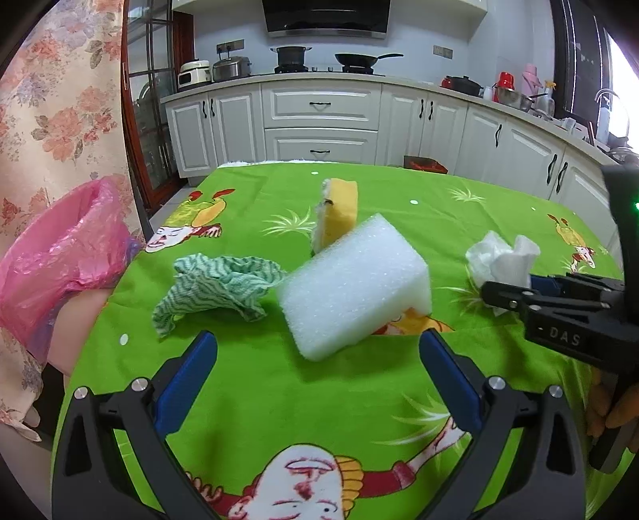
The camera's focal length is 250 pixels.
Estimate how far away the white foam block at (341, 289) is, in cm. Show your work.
True size ≈ 8.3 cm
Edges: (284, 314), (421, 256)
Size in the image = √((421 - 284)² + (314 - 256)²) = 149 px
Depth = focal length · true size / size in the image = 250 · 8.3 / 149 = 13.9 cm
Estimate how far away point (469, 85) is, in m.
1.106
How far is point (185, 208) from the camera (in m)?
0.285
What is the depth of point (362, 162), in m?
1.524
